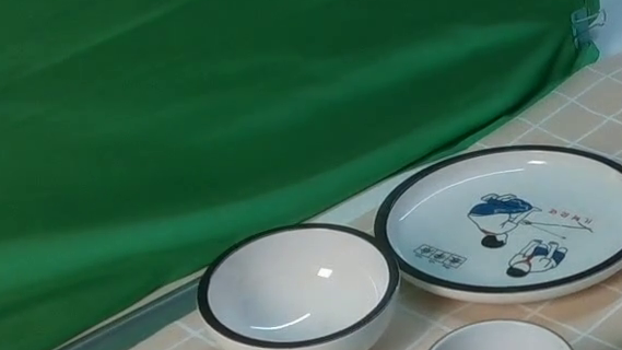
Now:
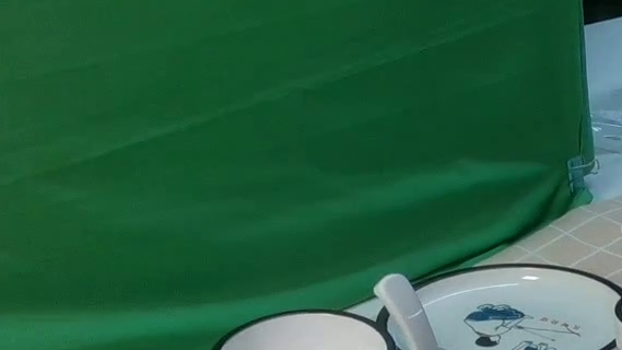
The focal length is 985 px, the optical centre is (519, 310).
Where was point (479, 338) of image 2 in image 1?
[485, 237]
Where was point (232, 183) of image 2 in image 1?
[206, 78]
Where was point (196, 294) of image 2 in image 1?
[179, 203]
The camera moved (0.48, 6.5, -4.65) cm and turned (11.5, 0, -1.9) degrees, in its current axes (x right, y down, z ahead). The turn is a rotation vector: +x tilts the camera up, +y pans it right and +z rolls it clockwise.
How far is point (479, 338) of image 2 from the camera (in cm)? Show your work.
Same point in image 1: (485, 237)
Lens distortion: small
With the camera's turn undone = (485, 237) rotated by (-11.5, 0, 1.9) degrees = (484, 434)
Disparity in y = 434 - 338 = 96 px
Pixels from centre = 434 - 310 = 124 px
Depth = (focal length * move down - pixels from centre * move ahead) / disparity = (985 * 6.5 - 124 * (-4.65)) / 96 = (6402.5 - (-576.6)) / 96 = 6979.1 / 96 = 72.7 cm
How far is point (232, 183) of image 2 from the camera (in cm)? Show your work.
Same point in image 1: (206, 78)
Lens distortion: small
With the camera's turn undone = (206, 78) rotated by (-11.5, 0, 1.9) degrees = (219, 270)
Disparity in y = 270 - 183 = 87 px
Pixels from centre = 270 - 310 = -40 px
Depth = (focal length * move down - pixels from centre * move ahead) / disparity = (985 * 6.5 - (-40) * (-4.65)) / 87 = (6402.5 - 186) / 87 = 6216.5 / 87 = 71.5 cm
